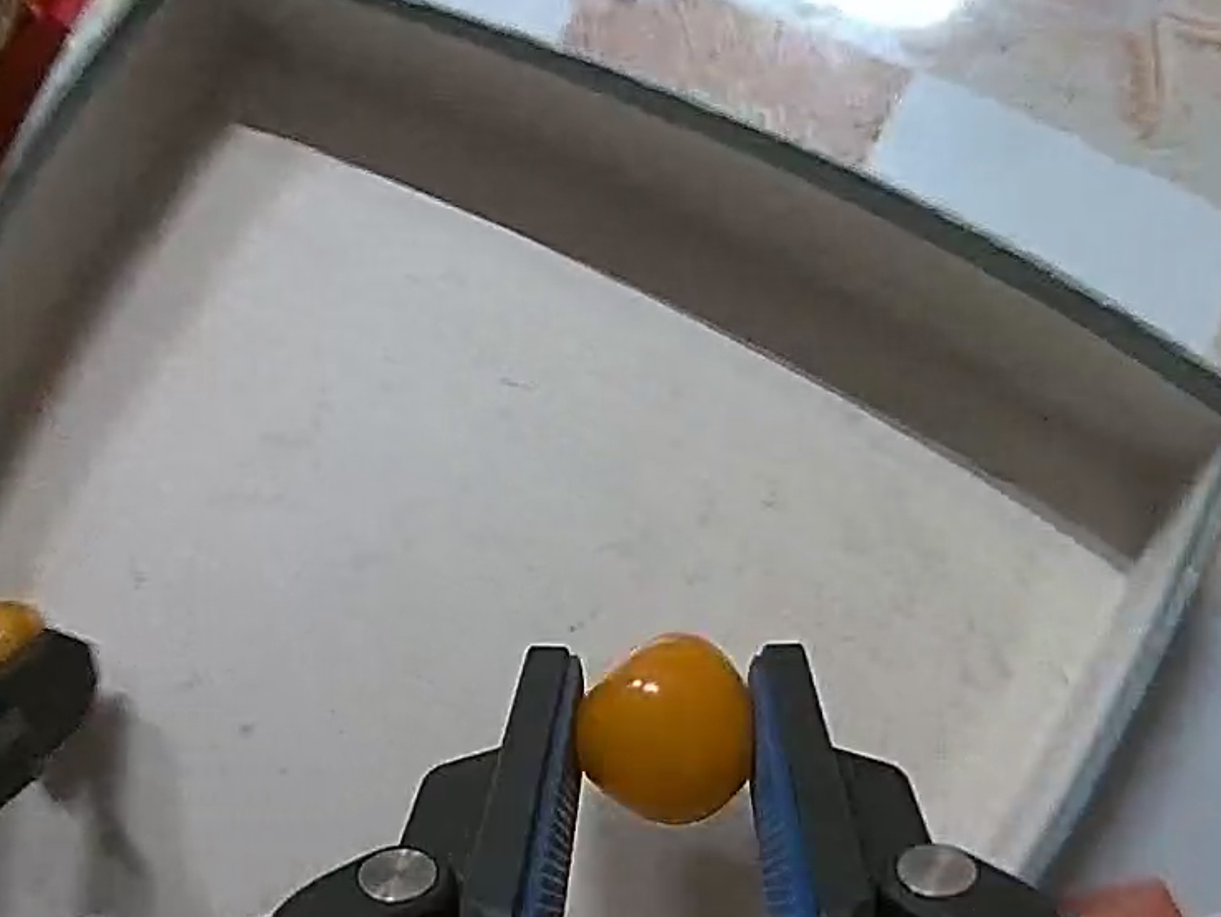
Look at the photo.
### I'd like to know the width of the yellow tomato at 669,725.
roughly 2.1 cm

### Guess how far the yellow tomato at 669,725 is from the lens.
roughly 11.3 cm

